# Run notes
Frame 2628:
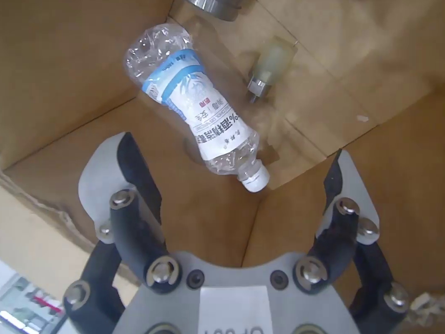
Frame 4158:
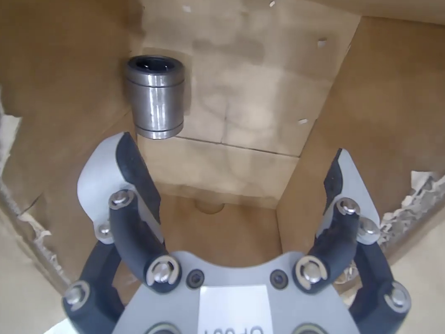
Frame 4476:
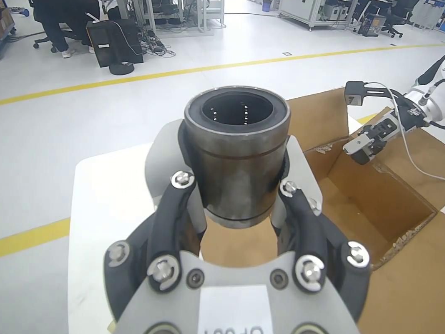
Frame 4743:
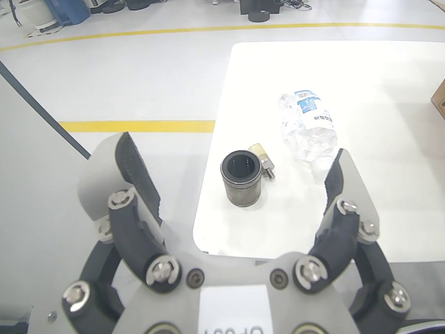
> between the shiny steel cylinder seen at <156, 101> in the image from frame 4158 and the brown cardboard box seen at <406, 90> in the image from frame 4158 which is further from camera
The shiny steel cylinder
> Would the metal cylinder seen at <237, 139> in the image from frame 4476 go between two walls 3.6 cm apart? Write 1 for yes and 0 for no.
0
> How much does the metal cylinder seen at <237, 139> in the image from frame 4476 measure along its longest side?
8.1 cm
